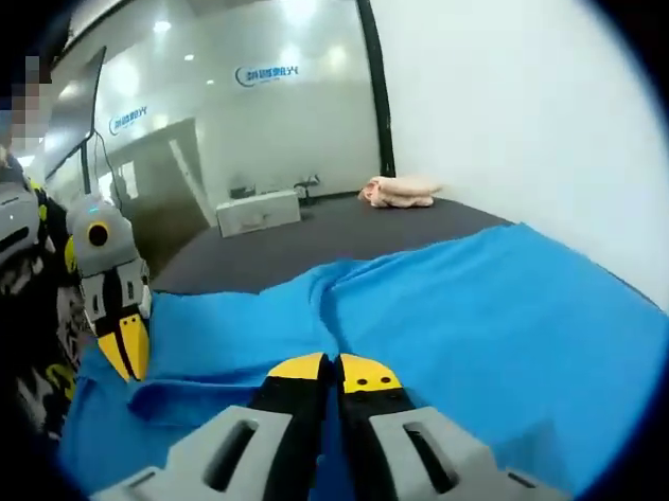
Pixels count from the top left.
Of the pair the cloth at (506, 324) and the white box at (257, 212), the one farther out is the white box.
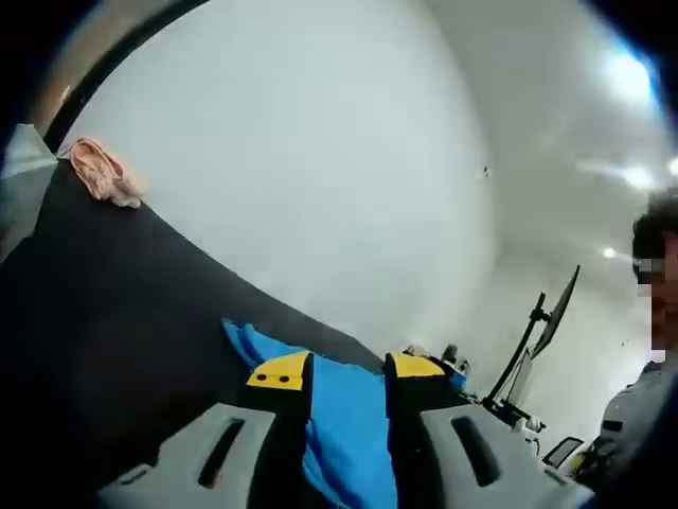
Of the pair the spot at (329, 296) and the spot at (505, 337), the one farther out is the spot at (505, 337).
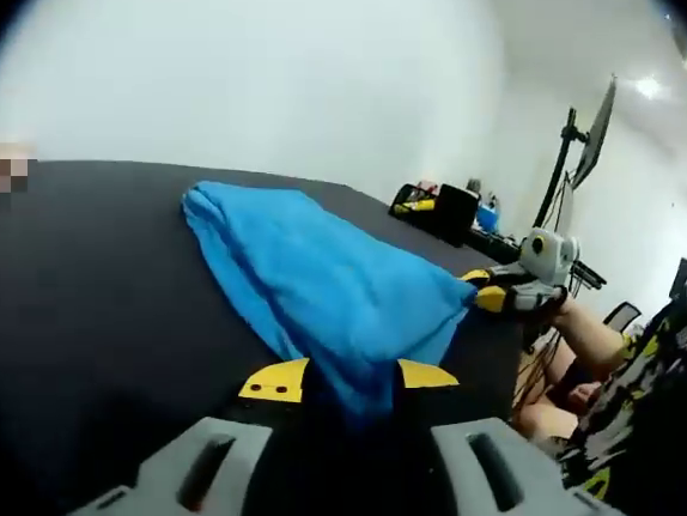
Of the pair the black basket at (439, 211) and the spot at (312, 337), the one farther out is the black basket at (439, 211).
